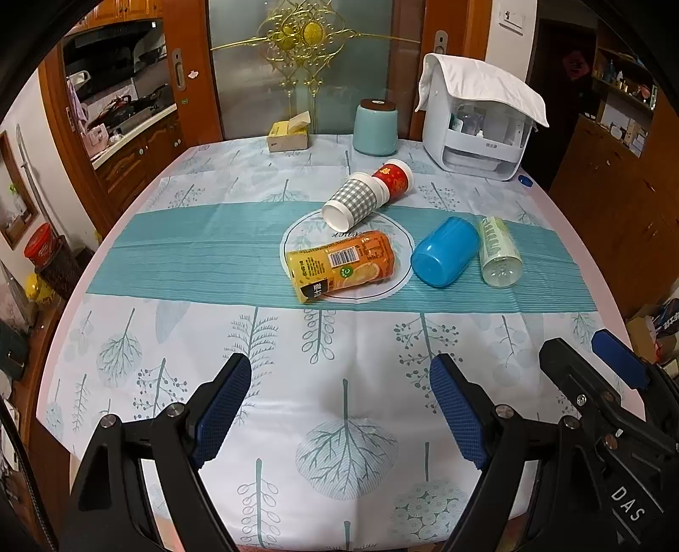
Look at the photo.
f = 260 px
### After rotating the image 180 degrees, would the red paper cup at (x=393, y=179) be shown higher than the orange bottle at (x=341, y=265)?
No.

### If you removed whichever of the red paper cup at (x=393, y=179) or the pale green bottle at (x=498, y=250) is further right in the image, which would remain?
The red paper cup.

